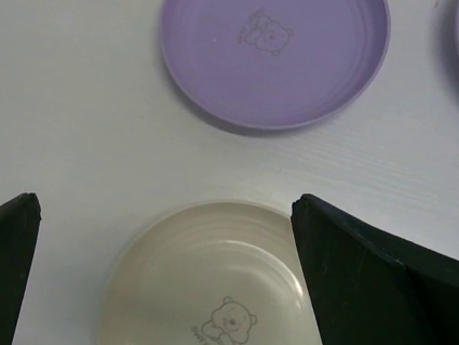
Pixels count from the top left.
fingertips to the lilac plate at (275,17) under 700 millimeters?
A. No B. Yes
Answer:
B
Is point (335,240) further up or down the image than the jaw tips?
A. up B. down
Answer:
B
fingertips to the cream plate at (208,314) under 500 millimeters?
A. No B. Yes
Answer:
B
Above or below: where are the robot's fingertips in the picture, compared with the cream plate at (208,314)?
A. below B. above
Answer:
B
